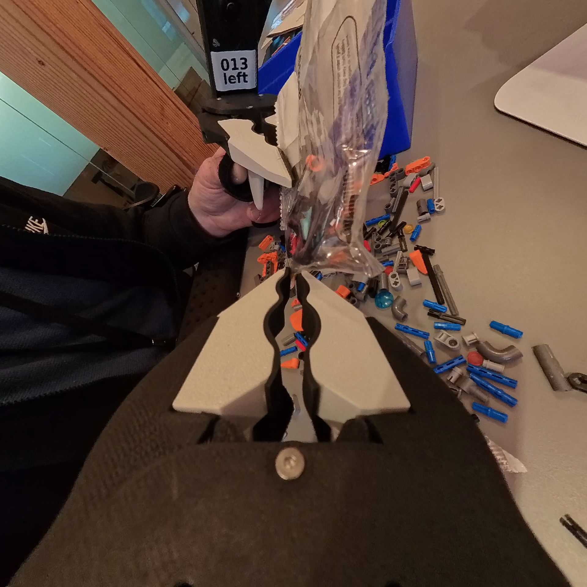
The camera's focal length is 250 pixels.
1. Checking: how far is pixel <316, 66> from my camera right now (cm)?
10.0cm
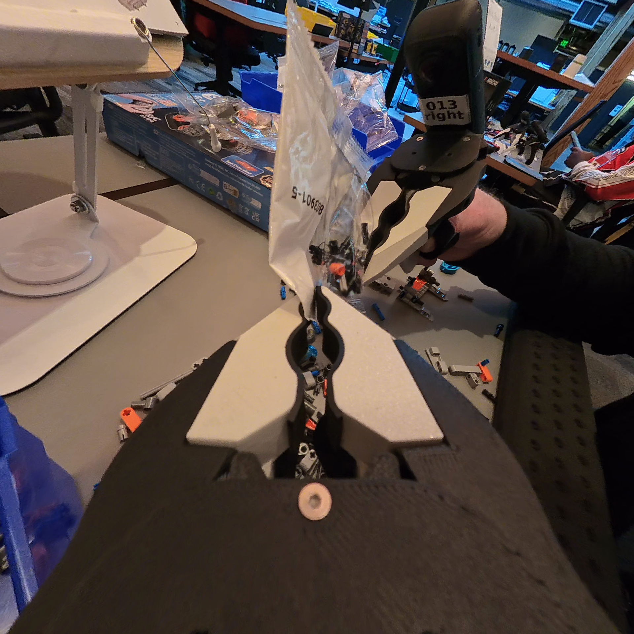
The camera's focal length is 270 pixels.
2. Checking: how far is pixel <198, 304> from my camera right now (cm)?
26.7cm
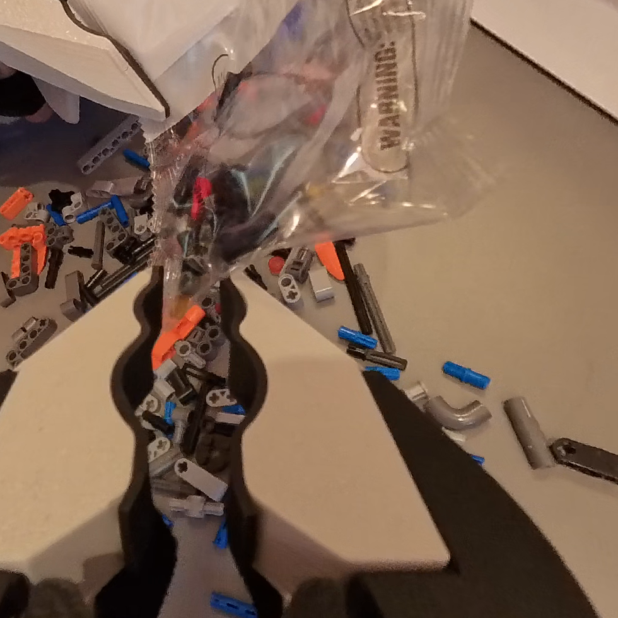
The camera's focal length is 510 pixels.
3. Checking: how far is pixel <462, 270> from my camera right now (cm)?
23.2cm
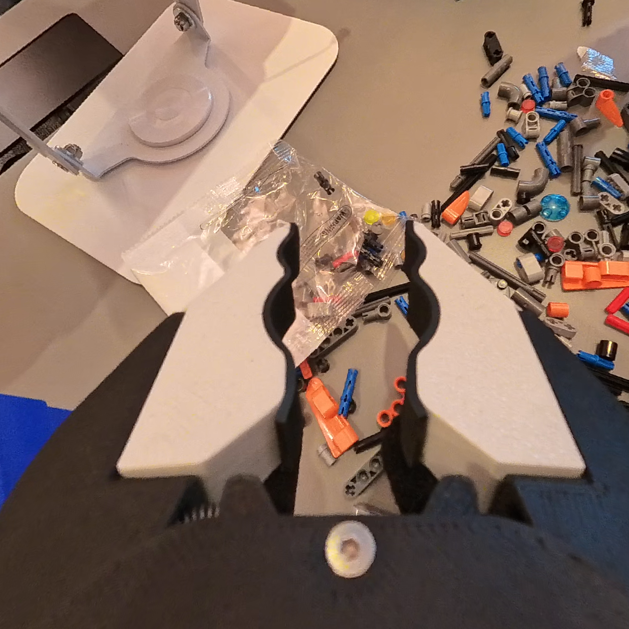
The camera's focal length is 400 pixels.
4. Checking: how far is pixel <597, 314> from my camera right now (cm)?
18.9cm
